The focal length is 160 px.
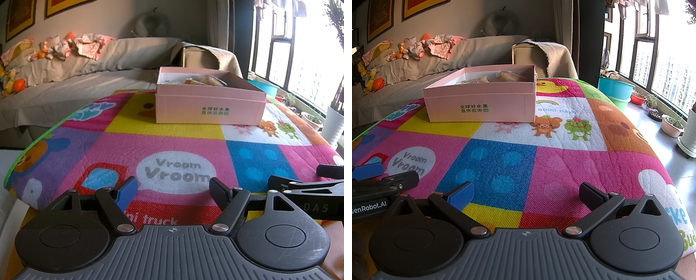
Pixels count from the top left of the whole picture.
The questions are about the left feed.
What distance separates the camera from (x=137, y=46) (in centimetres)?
108.6

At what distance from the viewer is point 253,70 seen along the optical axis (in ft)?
10.649

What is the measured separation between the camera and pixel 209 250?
0.155ft

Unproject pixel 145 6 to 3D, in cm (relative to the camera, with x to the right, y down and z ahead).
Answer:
(-25.2, -124.2, 105.4)

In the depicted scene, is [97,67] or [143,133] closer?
[143,133]

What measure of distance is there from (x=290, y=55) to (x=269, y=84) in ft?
5.590

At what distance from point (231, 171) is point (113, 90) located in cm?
70.8

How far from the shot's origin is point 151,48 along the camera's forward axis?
1.095m

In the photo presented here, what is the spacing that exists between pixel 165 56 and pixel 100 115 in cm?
104.5

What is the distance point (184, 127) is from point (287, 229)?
0.731 feet

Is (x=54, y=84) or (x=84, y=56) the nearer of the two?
(x=54, y=84)

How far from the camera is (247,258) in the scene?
1.64 inches

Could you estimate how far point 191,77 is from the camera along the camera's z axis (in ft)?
1.280

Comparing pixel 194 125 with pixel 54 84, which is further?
pixel 54 84

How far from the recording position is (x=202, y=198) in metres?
0.144

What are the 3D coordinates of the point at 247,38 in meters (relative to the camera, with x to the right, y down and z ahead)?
(0.577, -0.806, 0.951)

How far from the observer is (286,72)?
84.89 inches
